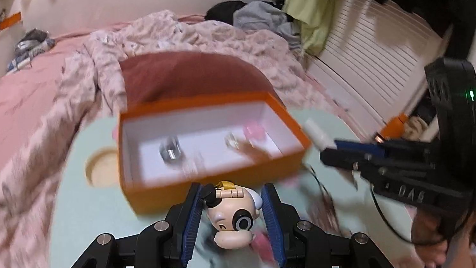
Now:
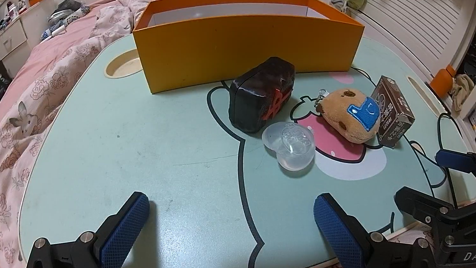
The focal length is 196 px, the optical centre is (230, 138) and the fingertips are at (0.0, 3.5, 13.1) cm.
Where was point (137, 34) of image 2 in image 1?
[123, 182]
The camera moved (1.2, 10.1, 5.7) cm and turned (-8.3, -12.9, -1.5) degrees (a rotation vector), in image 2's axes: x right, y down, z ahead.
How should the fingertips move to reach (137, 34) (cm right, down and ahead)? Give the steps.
Same point in image 1: (123, 182)
Lens distortion: too large to triangulate
Estimated depth ≈ 12.6 cm
Right of the camera ≈ -7.3 cm
Down from the camera ≈ -8.2 cm
Offset = (right, down, depth) − fingertips = (-7.3, -8.2, 12.6) − (0.0, 3.5, 13.1) = (-7.3, -11.7, -0.5) cm
Is that point where the fingertips would close? no
